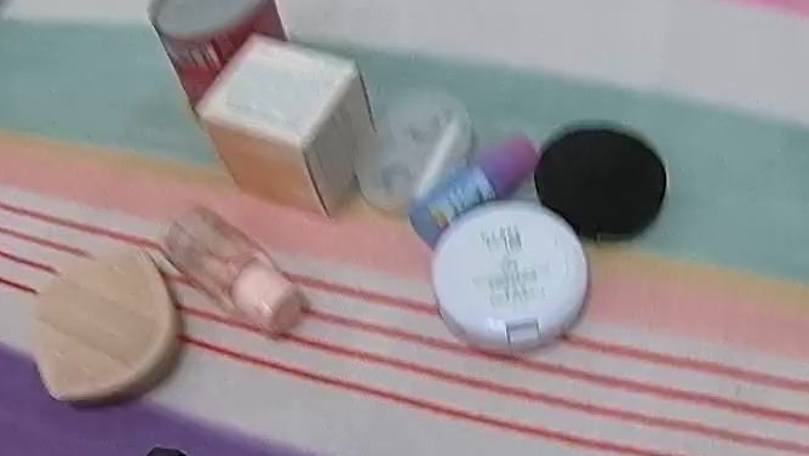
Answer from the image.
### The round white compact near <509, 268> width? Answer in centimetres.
5.6

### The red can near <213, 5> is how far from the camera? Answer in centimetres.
29.3

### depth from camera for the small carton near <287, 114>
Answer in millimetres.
267

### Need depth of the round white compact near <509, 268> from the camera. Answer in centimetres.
27.1

